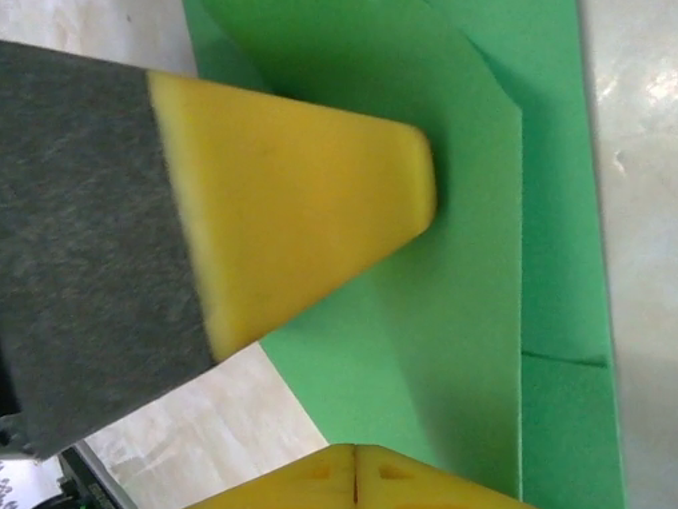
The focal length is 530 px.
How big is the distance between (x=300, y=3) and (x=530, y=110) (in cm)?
5.1

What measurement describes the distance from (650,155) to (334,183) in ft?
0.133

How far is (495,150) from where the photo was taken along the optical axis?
7.8 cm

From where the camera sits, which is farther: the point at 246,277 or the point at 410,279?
the point at 410,279

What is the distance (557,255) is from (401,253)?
0.100ft

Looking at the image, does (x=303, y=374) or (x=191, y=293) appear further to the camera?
(x=303, y=374)

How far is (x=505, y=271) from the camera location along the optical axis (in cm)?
8.3

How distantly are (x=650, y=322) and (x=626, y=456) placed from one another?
22 mm

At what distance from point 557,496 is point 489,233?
0.154ft

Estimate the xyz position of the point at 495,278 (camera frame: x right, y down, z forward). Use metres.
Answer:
(0.025, 0.004, 0.084)

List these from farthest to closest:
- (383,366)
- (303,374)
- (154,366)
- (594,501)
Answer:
1. (303,374)
2. (383,366)
3. (594,501)
4. (154,366)

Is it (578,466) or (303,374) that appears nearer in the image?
(578,466)

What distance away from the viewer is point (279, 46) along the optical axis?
0.361 ft

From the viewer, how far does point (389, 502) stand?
2.70 inches

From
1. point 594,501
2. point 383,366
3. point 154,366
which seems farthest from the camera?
point 383,366

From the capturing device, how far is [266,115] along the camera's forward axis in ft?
0.218

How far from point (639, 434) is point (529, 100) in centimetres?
5.1

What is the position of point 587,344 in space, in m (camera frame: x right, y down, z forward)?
(0.037, 0.013, 0.076)

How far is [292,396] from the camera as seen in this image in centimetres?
14.5

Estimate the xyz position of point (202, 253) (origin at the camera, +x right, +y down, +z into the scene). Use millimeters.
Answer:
(-16, 0, 62)

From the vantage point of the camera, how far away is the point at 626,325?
0.072m

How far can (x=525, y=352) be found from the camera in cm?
8.5

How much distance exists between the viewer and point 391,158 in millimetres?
78
